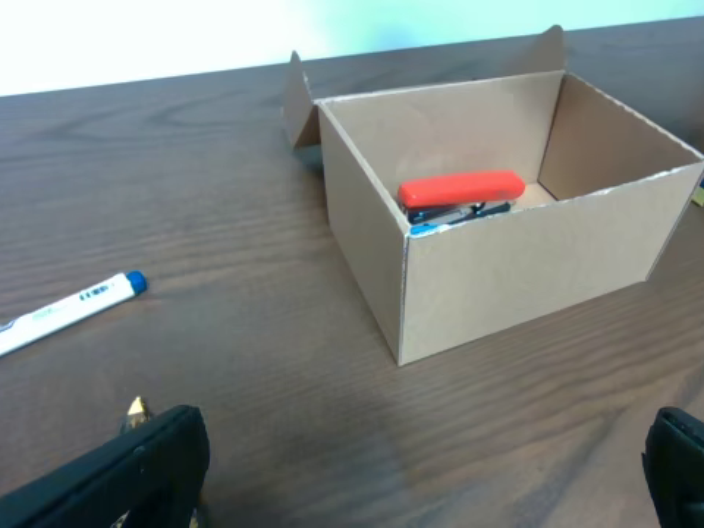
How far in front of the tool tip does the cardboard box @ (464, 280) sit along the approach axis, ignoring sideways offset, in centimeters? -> 14.2 cm
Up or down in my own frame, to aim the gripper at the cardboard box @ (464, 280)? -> Down
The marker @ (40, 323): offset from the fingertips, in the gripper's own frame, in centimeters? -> 21.5 cm left, then 7.4 cm down, then 15.2 cm forward
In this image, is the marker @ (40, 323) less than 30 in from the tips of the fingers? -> Yes
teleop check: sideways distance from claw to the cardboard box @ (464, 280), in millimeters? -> 21 mm right
